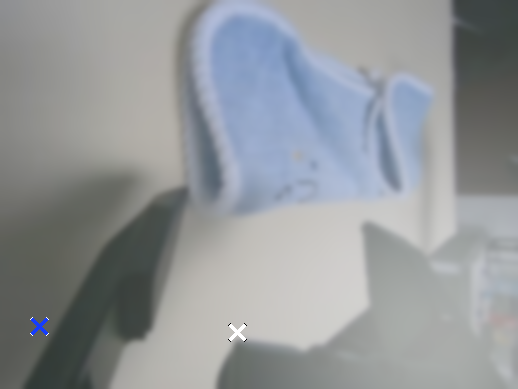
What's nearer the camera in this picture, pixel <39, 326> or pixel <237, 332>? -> pixel <39, 326>
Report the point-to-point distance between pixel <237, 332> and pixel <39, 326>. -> 10.2 centimetres
